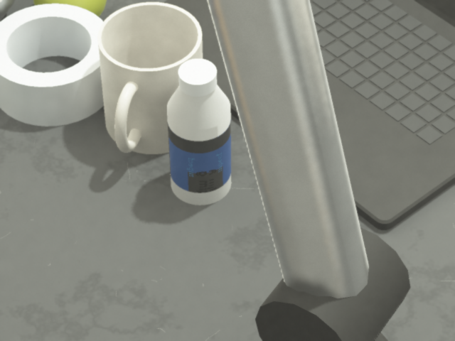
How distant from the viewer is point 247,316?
1.151 metres

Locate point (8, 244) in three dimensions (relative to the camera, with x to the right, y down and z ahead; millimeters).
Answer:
(-180, 61, 1204)

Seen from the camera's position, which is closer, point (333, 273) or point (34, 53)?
point (333, 273)

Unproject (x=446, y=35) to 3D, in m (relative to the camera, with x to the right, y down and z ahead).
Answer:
(0.203, -0.126, 1.361)

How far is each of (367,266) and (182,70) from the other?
9.86 inches

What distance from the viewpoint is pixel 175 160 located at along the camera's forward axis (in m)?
1.207

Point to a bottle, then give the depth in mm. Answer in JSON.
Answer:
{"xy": [199, 136], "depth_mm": 1173}

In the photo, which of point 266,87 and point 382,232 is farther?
point 382,232

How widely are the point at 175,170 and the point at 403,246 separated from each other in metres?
0.197

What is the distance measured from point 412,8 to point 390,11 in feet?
0.073

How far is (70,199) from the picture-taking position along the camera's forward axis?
4.064ft

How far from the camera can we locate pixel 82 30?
4.350ft

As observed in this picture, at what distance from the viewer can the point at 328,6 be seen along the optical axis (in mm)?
1390

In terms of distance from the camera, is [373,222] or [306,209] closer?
[306,209]

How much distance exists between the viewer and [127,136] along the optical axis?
126.7cm

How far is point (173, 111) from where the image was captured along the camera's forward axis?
1.174m

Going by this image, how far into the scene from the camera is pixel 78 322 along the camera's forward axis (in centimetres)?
114.8

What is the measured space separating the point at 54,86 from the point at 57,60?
0.326 feet
